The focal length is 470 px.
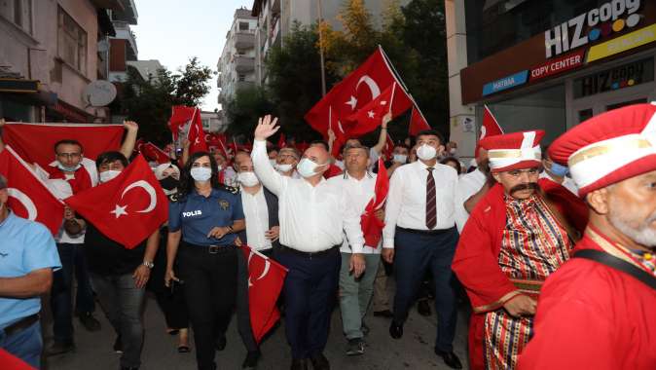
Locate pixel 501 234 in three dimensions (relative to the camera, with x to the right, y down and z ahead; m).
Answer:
(1.02, 0.29, 2.72)

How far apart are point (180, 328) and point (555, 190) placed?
392 cm

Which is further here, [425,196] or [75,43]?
[75,43]

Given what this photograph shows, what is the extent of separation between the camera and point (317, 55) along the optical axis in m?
25.2

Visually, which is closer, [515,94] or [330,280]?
[330,280]

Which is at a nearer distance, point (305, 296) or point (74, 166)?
point (305, 296)

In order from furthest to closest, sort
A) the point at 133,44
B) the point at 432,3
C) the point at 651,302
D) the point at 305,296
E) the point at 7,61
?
the point at 133,44 → the point at 432,3 → the point at 7,61 → the point at 305,296 → the point at 651,302

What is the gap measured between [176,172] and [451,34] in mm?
11691

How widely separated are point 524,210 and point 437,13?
27.2m

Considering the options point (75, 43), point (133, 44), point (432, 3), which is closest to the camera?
point (75, 43)

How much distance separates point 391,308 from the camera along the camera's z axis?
6242 mm

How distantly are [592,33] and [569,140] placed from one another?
10078 mm

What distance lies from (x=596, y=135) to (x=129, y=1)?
3648cm

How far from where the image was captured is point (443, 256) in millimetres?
4797

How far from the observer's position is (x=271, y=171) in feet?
13.7

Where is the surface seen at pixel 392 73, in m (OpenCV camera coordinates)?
(1.01, -1.74, 7.27)

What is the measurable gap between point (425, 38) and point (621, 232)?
27892mm

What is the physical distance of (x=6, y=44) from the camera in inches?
448

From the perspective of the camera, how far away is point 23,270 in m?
2.64

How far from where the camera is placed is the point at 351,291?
15.9 ft

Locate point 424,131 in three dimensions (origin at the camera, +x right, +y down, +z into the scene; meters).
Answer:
(1.03, -0.57, 4.97)

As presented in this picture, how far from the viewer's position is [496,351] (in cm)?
271

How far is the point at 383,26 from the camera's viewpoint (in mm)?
26453
